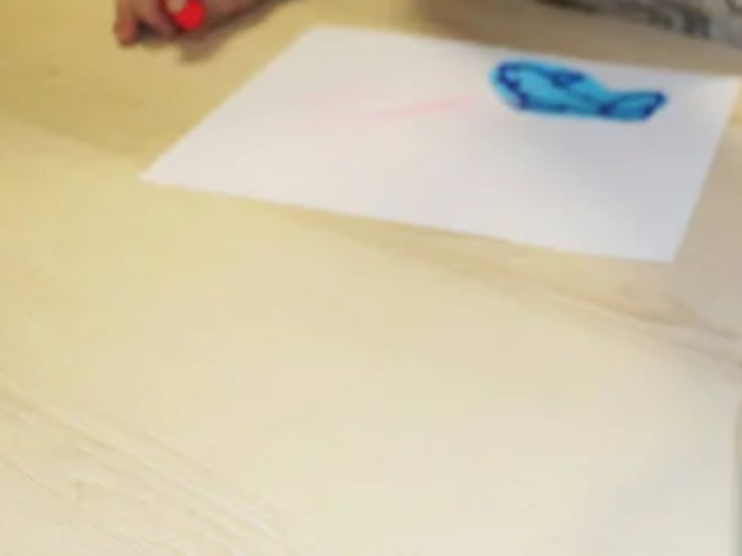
[INFO] camera-to-white sheet of paper @ (x=460, y=144) distance: 87.1 centimeters
